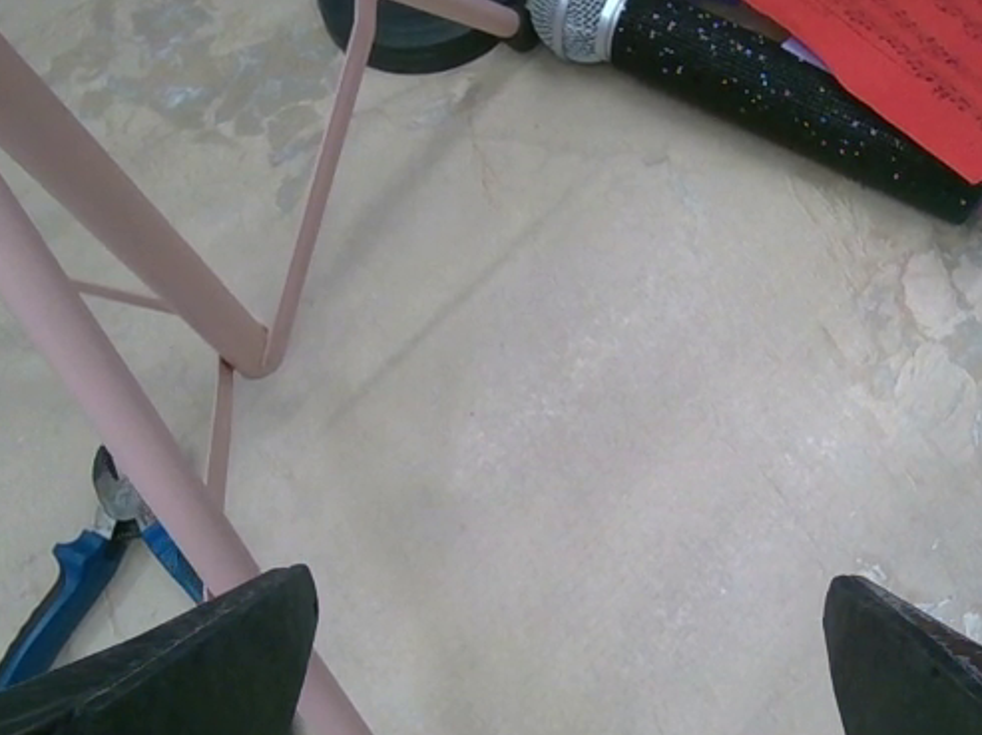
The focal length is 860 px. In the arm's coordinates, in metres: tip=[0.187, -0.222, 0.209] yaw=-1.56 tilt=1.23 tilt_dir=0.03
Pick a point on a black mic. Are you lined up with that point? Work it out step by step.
Black mic: at (608, 22)
Where the gripper would land if it went straight down: (614, 704)
Gap right in the picture ≈ -0.002 m
Gap up in the picture ≈ 0.301 m
Picture right, in the arm's axes = (cos(yaw), sin(yaw)) = (cos(-1.56), sin(-1.56)) = (0.011, -1.000)
Picture up, in the arm's axes = (-sin(yaw), cos(yaw)) = (1.000, 0.011)
Move = gap right × picture right + gap up × picture up = -0.002 × (0.011, -1.000) + 0.301 × (1.000, 0.011) = (0.301, 0.005) m
Target = tip + move = (0.187, -0.222) + (0.301, 0.005) = (0.488, -0.217) m
Distance to move = √(0.301² + 0.005²) = 0.301 m
Lined up (within 0.02 m)? 0.301 ≥ 0.02, so no
